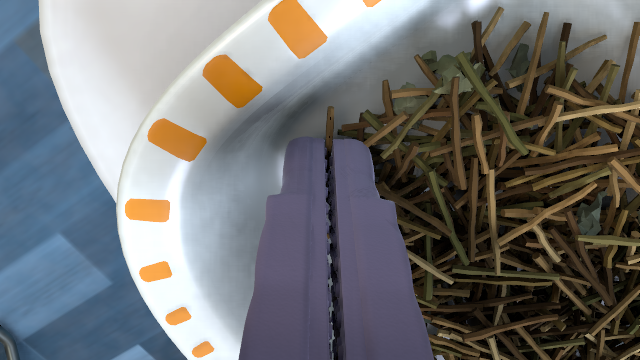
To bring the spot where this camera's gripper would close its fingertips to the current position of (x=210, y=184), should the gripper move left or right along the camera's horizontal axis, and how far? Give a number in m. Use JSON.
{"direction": "left", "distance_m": 0.030}

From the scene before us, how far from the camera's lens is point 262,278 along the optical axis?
101 millimetres

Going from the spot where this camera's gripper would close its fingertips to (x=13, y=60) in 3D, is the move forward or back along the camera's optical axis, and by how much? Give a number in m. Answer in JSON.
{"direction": "forward", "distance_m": 0.461}

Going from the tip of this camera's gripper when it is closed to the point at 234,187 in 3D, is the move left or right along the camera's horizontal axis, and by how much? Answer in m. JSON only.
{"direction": "left", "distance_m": 0.026}

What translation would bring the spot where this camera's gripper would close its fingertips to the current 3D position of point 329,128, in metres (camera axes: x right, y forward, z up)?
(0.001, -0.010, 0.010)

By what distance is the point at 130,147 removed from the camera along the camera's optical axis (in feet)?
0.390

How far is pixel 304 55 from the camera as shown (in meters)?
0.112

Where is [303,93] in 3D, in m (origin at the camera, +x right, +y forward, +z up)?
(-0.004, 0.148, 0.024)

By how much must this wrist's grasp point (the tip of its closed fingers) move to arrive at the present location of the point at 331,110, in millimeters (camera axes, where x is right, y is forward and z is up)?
(1, -12, 15)

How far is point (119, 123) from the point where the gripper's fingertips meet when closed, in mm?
68

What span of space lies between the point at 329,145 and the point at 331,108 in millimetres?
12

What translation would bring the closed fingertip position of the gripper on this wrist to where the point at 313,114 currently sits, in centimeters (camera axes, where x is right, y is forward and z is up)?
(-0.4, 0.1, 1.5)

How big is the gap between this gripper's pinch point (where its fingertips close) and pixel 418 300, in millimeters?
54

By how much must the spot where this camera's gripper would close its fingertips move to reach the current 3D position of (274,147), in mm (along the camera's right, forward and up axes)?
(-16, 2, 5)

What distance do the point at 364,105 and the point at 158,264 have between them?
78mm

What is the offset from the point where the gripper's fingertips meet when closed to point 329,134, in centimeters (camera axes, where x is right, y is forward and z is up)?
(0.1, -0.9, 0.8)

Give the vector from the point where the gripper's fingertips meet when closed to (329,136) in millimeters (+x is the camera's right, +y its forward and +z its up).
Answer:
(1, -6, 8)

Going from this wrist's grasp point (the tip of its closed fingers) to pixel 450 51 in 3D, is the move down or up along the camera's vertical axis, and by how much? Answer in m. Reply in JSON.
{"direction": "up", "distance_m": 0.033}

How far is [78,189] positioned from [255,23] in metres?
0.673

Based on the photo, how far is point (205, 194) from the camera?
0.136 meters
